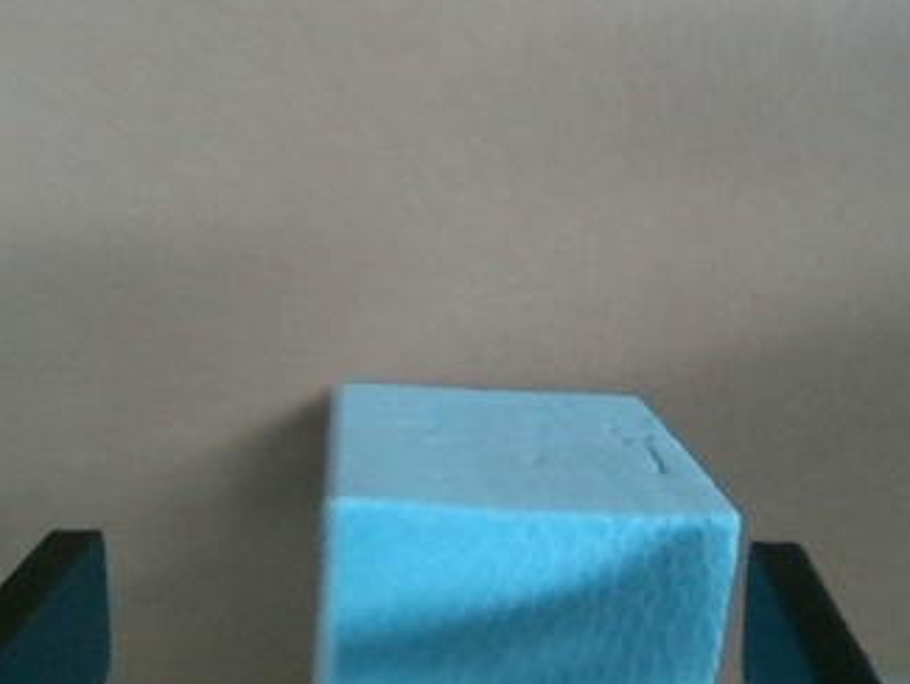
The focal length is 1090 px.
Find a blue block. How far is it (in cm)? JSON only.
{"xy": [527, 545], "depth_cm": 15.5}
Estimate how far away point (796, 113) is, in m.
0.217
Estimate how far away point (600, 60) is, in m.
0.211
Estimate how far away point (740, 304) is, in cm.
21.9
